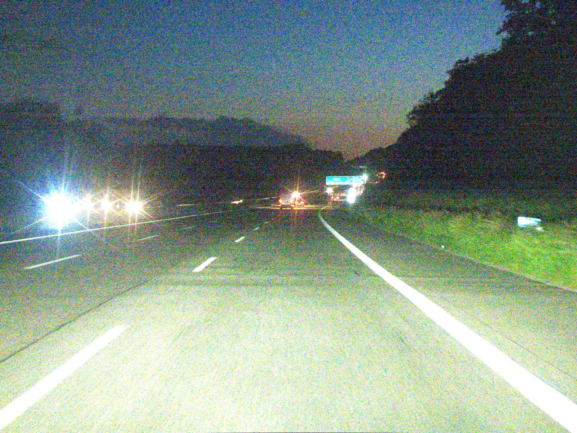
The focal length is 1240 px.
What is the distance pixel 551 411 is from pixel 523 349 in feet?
12.6

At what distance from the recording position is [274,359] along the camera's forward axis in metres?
11.8

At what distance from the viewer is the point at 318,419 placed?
344 inches

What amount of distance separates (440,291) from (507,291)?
4.15 ft

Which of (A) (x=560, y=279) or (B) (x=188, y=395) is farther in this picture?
(A) (x=560, y=279)

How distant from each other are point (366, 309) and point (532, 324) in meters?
2.60

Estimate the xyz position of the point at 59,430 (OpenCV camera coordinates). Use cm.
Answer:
(-151, 140, 814)

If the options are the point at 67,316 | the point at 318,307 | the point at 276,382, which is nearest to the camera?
the point at 276,382

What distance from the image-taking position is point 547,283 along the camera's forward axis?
2380 centimetres

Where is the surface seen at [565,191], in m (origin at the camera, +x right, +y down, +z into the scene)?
(9.59, -0.86, 42.73)

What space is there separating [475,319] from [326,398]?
694 cm

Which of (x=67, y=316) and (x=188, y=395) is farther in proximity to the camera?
(x=67, y=316)

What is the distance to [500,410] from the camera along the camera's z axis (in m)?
9.12

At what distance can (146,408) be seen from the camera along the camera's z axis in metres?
9.07

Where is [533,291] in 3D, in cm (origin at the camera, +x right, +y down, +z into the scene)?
(422, 128, 2125)

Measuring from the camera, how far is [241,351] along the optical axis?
12510mm

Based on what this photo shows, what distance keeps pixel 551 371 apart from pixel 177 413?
13.4 ft

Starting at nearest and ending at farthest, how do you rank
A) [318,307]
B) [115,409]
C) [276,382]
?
1. [115,409]
2. [276,382]
3. [318,307]

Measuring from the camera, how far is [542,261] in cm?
2558

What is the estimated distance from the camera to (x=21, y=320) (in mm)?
15196

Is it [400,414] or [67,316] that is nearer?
[400,414]

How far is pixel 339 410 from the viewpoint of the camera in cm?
900

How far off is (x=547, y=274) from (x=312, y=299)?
7.83 metres
